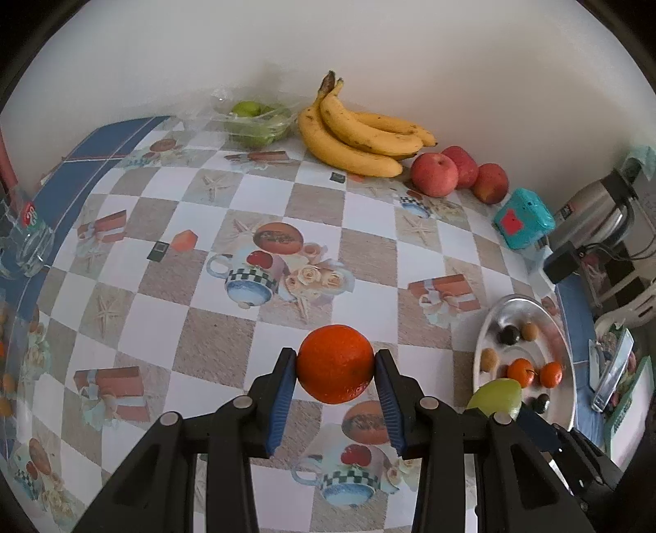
Relative to the mango located at <497, 395>, the tray located at <486, 328> is further back by 9.7 cm.
Seen from the camera, the point at <372, 88> lies at a depth of 32.7 cm.
Of the point at <165, 374> and the point at <248, 154>, the camera is closer to the point at <165, 374>.
Depth-wise, the point at <125, 264> exceeds the point at <320, 477> by 4.3 cm.
The point at <492, 288> lies at roughly 29.6 cm from the camera.
The distance between the lens and the point at <314, 296> is 23.9 cm.
